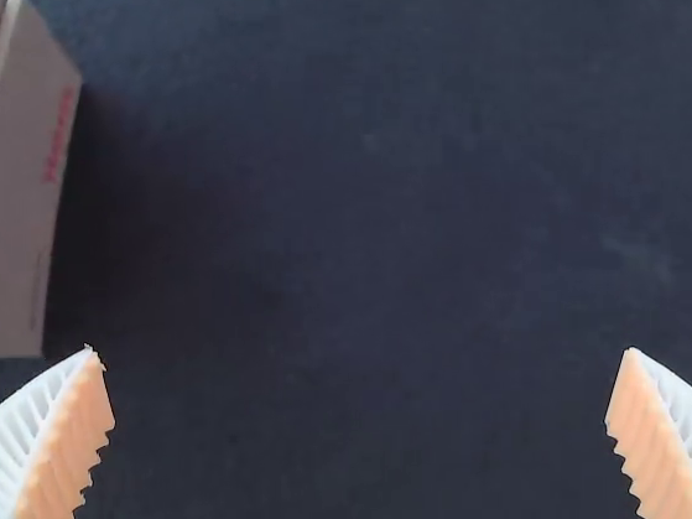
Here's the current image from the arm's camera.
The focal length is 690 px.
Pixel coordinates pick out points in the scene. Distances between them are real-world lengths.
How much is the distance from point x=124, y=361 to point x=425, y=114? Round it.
0.17 m
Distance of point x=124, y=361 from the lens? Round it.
0.27 m
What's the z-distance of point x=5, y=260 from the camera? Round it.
0.22 m
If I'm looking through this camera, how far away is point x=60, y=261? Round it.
0.27 m
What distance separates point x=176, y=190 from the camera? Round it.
0.28 m
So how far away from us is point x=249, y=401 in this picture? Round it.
0.27 m
